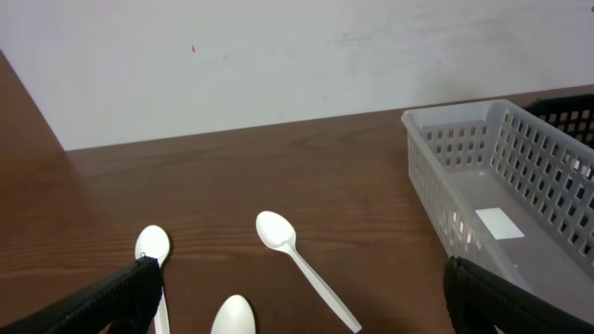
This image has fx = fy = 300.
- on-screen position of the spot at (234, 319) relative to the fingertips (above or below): below
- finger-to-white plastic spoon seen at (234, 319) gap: 0.193 m
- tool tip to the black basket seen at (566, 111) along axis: 0.270 m
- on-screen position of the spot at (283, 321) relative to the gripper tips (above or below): below
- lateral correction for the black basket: right by 0.311 m
